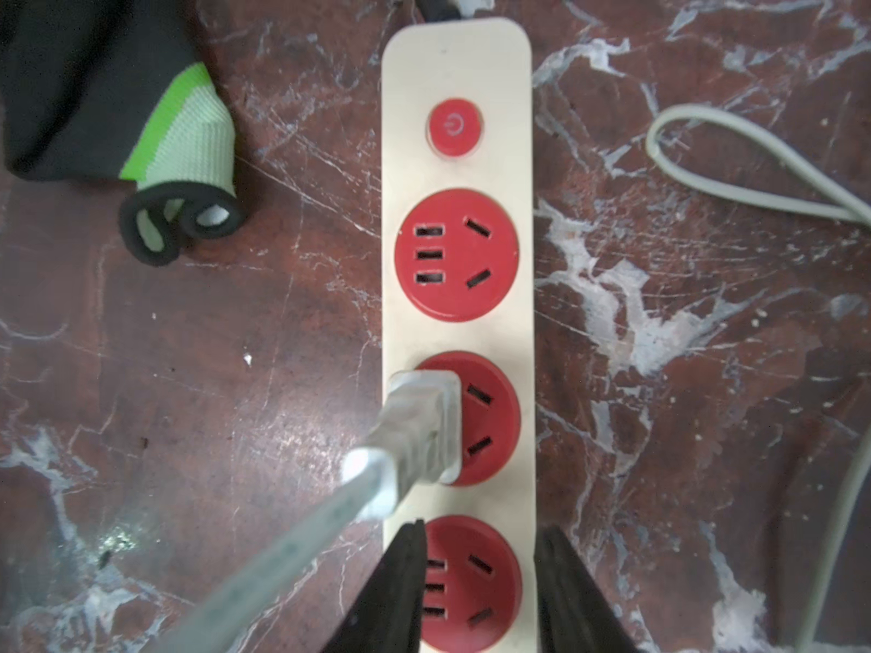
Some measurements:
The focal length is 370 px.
As the camera sees it, on which side, left or right, is the cream power strip free to be touched without a sideways swipe also catching the black-green glove? right
Suppose the black-green glove leans over sideways onto the cream power strip. Which side of the black-green glove should be propped, right or left, camera's view? right
